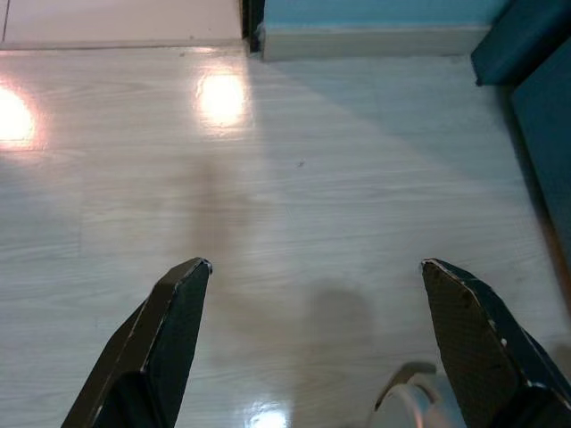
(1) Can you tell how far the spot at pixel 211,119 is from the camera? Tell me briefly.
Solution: 0.639 m, roughly.
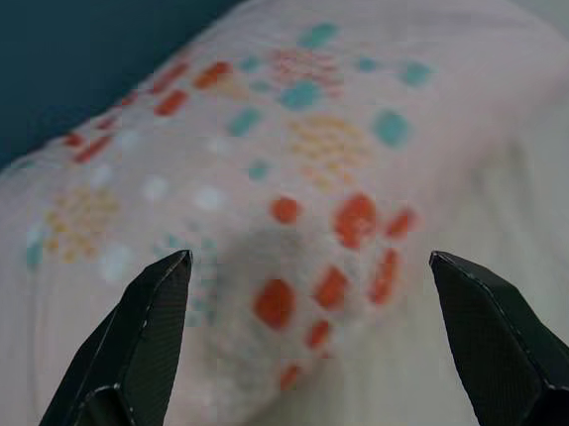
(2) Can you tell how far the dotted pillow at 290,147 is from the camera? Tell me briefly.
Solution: 0.247 m, roughly.
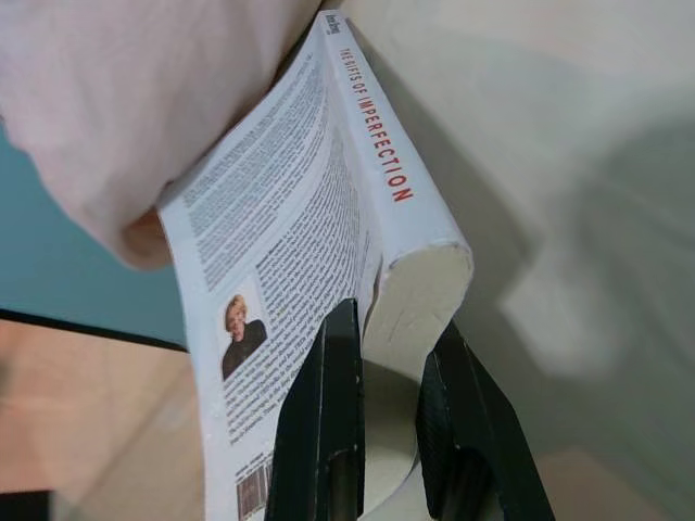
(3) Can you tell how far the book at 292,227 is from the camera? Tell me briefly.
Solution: 0.170 m, roughly.
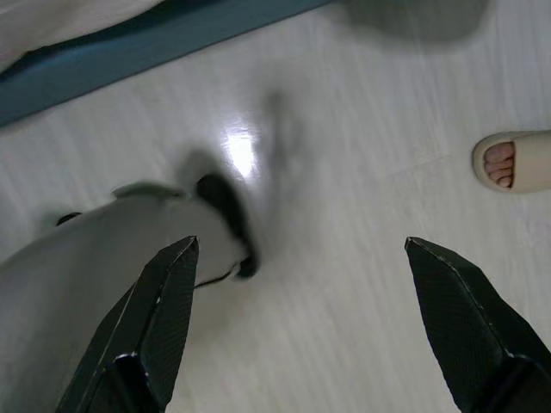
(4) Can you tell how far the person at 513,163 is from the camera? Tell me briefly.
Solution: 0.573 m, roughly.
